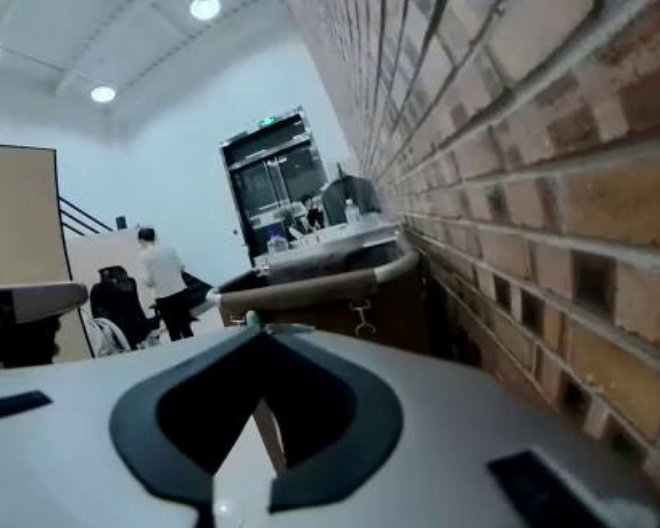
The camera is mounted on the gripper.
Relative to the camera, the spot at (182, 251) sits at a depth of 431 centimeters.
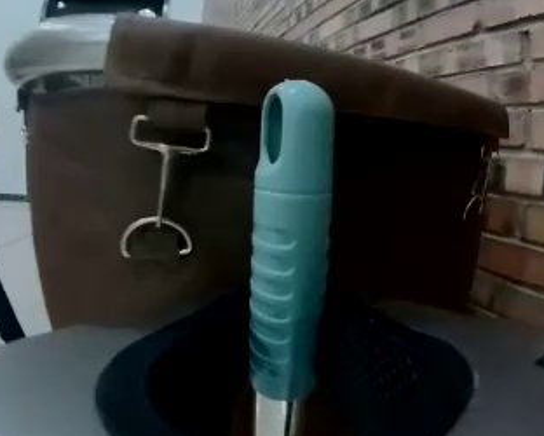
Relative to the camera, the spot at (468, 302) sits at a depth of 37 centimeters.
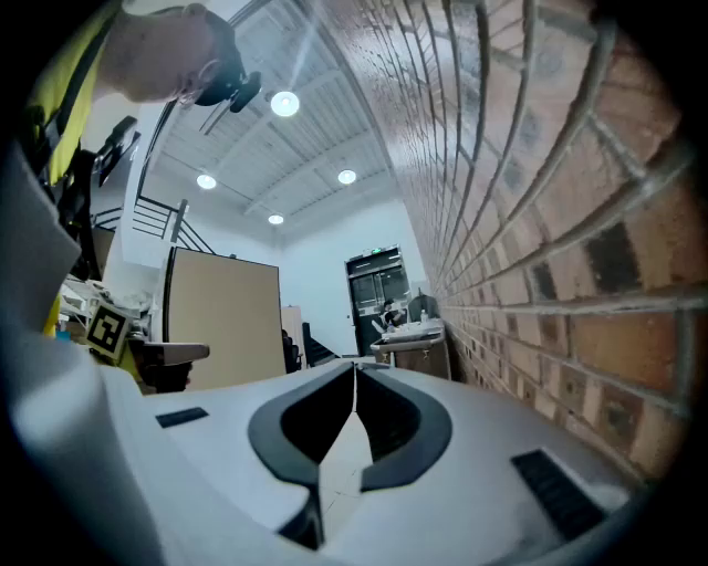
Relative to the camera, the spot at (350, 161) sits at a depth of 408 centimeters.
